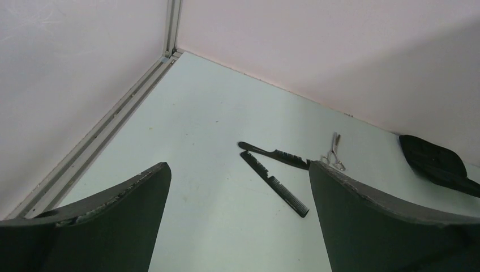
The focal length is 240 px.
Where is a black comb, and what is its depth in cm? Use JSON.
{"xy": [299, 207], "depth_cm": 49.0}
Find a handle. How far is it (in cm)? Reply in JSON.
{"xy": [244, 145], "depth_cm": 55.7}
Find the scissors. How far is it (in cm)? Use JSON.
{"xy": [332, 151], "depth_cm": 64.3}
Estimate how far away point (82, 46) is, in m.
0.393
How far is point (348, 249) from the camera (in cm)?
9.6
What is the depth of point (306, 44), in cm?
69.4
